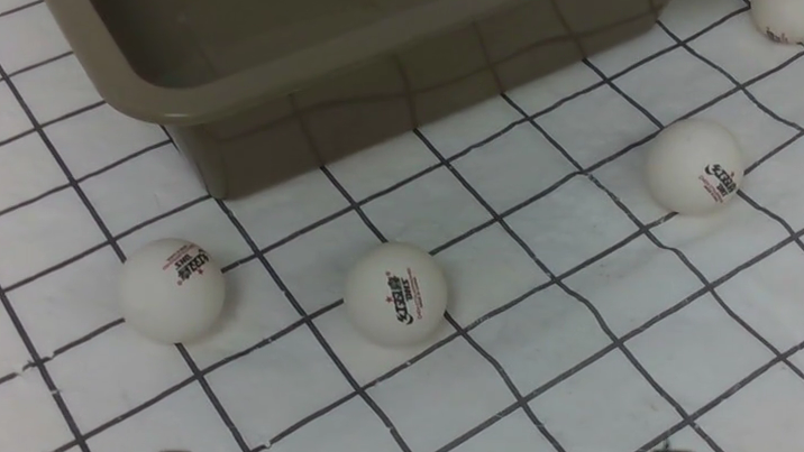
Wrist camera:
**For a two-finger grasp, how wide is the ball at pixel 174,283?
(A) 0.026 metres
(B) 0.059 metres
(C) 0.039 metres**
(C) 0.039 metres

